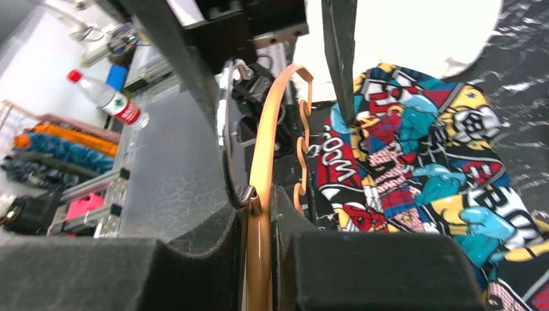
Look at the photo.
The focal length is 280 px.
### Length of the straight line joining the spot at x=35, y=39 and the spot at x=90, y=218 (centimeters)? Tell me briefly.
The distance is about 214.8 centimeters.

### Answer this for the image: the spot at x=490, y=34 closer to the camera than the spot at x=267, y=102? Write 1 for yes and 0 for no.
0

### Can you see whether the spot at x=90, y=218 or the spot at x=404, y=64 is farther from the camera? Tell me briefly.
Looks like the spot at x=90, y=218.

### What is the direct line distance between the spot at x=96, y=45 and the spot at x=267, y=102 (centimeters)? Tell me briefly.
Approximately 135.8 centimeters.

